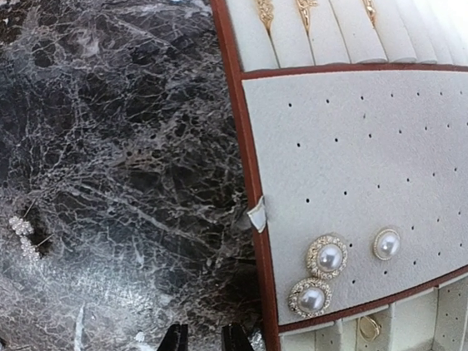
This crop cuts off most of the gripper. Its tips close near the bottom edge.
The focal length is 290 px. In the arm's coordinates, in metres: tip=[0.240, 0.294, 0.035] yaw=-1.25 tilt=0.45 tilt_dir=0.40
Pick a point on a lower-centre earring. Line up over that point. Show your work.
Lower-centre earring: at (310, 296)
Going straight down, the gripper lands at: (207, 309)
Gap right in the image ≈ 0.036 m
Gap up in the image ≈ 0.016 m
Image right, in the arm's axes = (cos(yaw), sin(yaw)) = (cos(-1.25), sin(-1.25)) = (0.315, -0.949)
Image up, in the arm's axes = (-sin(yaw), cos(yaw)) = (0.949, 0.315)
Move = gap right × image right + gap up × image up = 0.036 × (0.315, -0.949) + 0.016 × (0.949, 0.315) = (0.027, -0.029) m
Target = tip + move = (0.240, 0.294) + (0.027, -0.029) = (0.267, 0.265) m
Length of the move = √(0.027² + (-0.029)²) = 0.040 m
Already lined up (within 0.02 m)? 0.040 ≥ 0.02, so no
